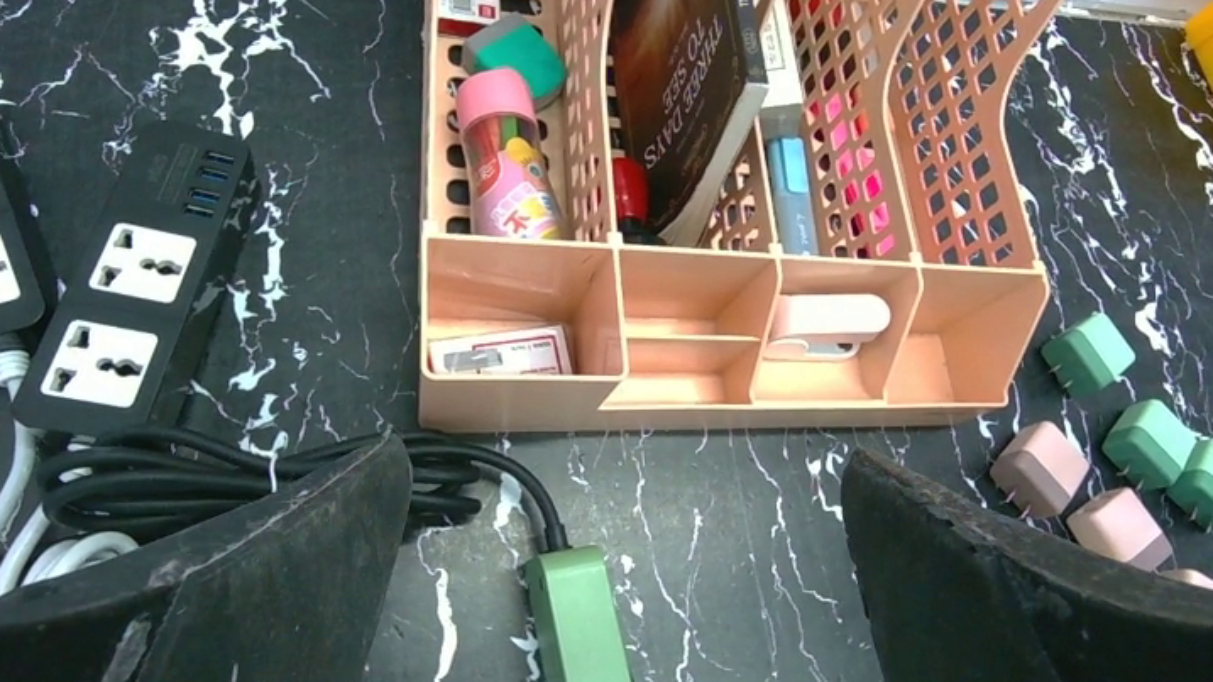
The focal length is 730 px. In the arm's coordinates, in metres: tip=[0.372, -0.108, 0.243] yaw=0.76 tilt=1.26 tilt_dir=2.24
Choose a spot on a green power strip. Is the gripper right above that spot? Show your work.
Green power strip: pixel (567, 577)
Going straight down, the gripper lands at: (492, 575)
Gap right in the picture ≈ 0.028 m
Gap up in the picture ≈ -0.004 m
Picture right, in the arm's axes = (cos(yaw), sin(yaw)) = (cos(0.76), sin(0.76)) = (0.725, 0.689)
Picture up, in the arm's axes = (-sin(yaw), cos(yaw)) = (-0.689, 0.725)
Move = gap right × picture right + gap up × picture up = 0.028 × (0.725, 0.689) + (-0.004) × (-0.689, 0.725) = (0.023, 0.016) m
Goal = tip + move = (0.372, -0.108) + (0.023, 0.016) = (0.395, -0.092) m
Distance to move = √(0.023² + 0.016²) = 0.028 m
Lined up (within 0.02 m)? 0.028 ≥ 0.02, so no
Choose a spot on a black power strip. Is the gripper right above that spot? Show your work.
Black power strip: pixel (124, 341)
Going straight down, the gripper lands at: (492, 575)
Gap right in the picture ≈ -0.163 m
Gap up in the picture ≈ 0.085 m
Picture right, in the arm's axes = (cos(yaw), sin(yaw)) = (cos(0.76), sin(0.76)) = (0.725, 0.689)
Picture up, in the arm's axes = (-sin(yaw), cos(yaw)) = (-0.689, 0.725)
Move = gap right × picture right + gap up × picture up = -0.163 × (0.725, 0.689) + 0.085 × (-0.689, 0.725) = (-0.177, -0.051) m
Goal = tip + move = (0.372, -0.108) + (-0.177, -0.051) = (0.195, -0.159) m
Distance to move = √((-0.177)² + (-0.051)²) = 0.184 m
Lined up (within 0.02 m)? 0.184 ≥ 0.02, so no
